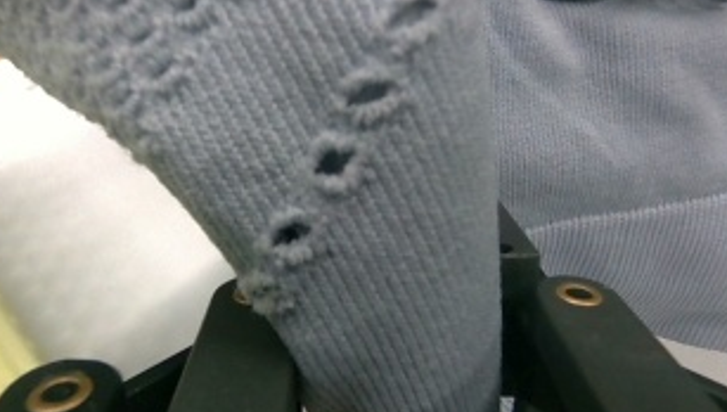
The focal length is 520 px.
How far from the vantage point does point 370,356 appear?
0.066 metres

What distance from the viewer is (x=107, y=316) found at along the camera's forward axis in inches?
8.73

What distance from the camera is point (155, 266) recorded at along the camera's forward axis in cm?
23.9

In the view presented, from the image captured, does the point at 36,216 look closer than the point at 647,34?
No

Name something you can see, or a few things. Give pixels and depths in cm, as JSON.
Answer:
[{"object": "fabric", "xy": [384, 188], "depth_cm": 5.9}]

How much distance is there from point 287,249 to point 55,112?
0.303 m

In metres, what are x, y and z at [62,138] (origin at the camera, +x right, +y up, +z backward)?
(-0.170, 0.038, -0.288)

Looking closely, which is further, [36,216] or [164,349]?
[36,216]

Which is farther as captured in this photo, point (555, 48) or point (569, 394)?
point (555, 48)

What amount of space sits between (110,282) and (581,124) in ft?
0.679

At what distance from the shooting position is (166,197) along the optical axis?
0.265 m

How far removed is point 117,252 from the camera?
24.3 cm

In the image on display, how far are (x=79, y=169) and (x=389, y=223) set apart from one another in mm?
266

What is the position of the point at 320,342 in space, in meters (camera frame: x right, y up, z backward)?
(-0.005, -0.017, -0.065)

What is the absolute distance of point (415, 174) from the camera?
59mm

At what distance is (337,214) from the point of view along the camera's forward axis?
5.9cm

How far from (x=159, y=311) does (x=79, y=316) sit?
3.5 cm

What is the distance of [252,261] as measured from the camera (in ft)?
0.202
